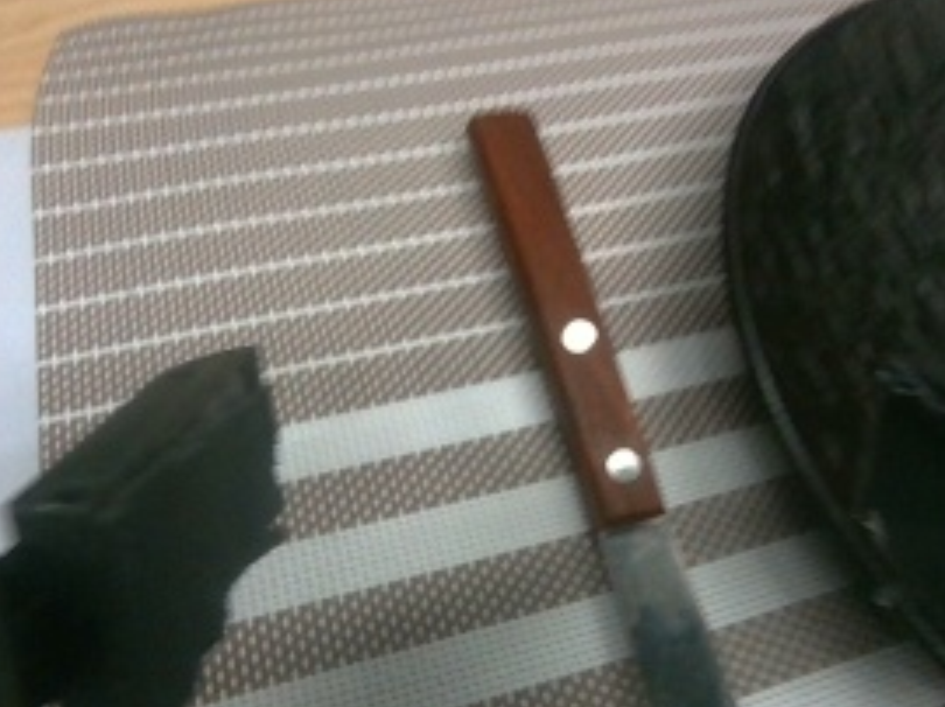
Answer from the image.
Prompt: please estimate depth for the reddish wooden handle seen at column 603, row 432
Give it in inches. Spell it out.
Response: Five inches

